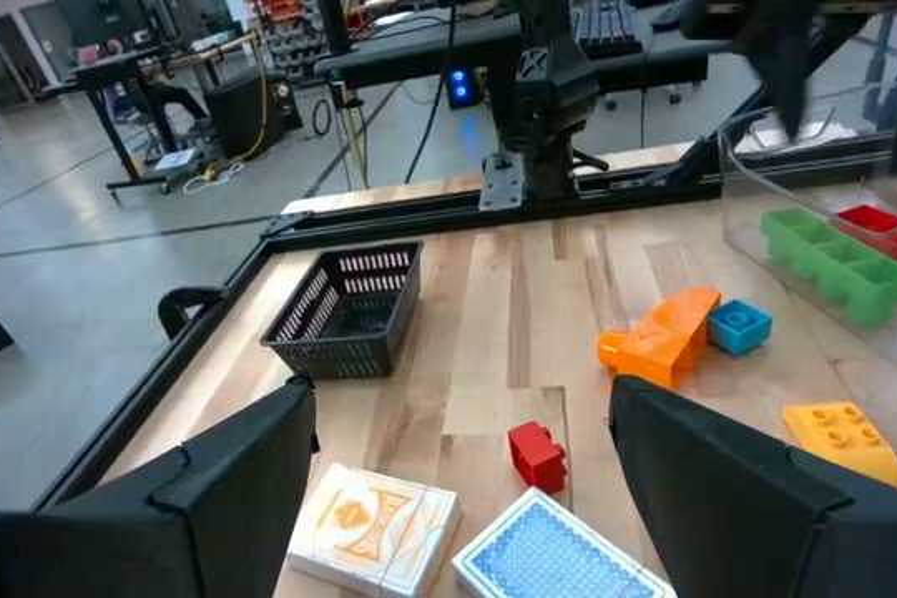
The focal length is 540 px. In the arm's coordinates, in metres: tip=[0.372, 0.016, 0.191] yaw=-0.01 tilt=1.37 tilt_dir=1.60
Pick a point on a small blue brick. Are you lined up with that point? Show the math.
Small blue brick: pixel (740, 324)
Where the gripper would land if lowered vertically: below the image
Gap right in the image ≈ 0.181 m
Gap up in the image ≈ 0.229 m
Image right, in the arm's axes = (cos(yaw), sin(yaw)) = (cos(-0.01), sin(-0.01)) = (1.000, -0.010)
Image up, in the arm's axes = (-sin(yaw), cos(yaw)) = (0.010, 1.000)
Move = gap right · image right + gap up · image up = 0.181 · (1.000, -0.010) + 0.229 · (0.010, 1.000) = (0.183, 0.227) m
Target = tip + move = (0.372, 0.016) + (0.183, 0.227) = (0.555, 0.243) m
Length of the move = √(0.183² + 0.227²) = 0.292 m
Lined up (within 0.02 m)? 0.292 ≥ 0.02, so no
